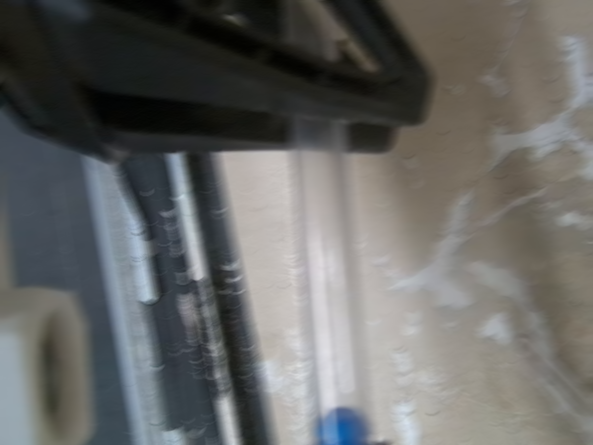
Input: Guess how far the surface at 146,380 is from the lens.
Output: The camera is separated from the surface at 146,380 by 11.1 inches.
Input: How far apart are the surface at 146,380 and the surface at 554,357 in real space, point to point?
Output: A straight line from the surface at 146,380 to the surface at 554,357 would be 10.9 inches long.
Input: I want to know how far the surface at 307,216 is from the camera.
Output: The range from the camera to the surface at 307,216 is 3.9 inches.
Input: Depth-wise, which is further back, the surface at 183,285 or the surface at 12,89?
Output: Between the surface at 183,285 and the surface at 12,89, the more distant from the lens is the surface at 183,285.
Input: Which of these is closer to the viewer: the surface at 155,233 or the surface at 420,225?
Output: The surface at 155,233 and the surface at 420,225 differ in depth, and the closer of them is the surface at 420,225.
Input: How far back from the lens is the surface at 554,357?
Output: The surface at 554,357 sits 6.7 inches from the camera.
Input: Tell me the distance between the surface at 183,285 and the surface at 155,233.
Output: From the surface at 183,285 to the surface at 155,233 it is 1.7 inches.
